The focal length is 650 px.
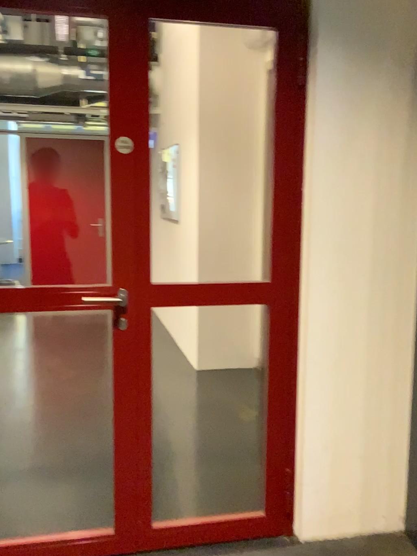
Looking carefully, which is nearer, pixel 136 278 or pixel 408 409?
pixel 136 278

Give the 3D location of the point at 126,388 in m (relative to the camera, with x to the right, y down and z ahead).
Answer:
(-0.31, 0.43, 2.51)

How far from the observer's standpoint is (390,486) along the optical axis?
277 centimetres

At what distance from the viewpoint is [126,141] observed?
7.83ft

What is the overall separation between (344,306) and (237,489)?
1.28m

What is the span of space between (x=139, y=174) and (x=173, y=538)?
1452 mm

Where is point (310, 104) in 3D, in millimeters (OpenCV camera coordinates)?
(392, -666, 2510)

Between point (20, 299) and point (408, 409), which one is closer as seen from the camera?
point (20, 299)

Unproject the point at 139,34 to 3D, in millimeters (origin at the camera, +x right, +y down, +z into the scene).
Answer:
(-247, -872, 2367)

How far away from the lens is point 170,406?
155 inches

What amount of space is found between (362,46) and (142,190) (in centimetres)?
100

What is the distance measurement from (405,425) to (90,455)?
1726 mm

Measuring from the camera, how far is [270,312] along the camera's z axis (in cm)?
265

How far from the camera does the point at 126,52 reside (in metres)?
2.36

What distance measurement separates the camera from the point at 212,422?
3829 millimetres

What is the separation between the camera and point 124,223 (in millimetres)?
2428

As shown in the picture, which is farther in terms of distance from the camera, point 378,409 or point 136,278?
point 378,409

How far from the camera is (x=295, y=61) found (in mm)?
2507

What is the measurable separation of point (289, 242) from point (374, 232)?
35 centimetres

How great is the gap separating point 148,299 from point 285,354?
0.61m

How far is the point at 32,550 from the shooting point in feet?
8.16
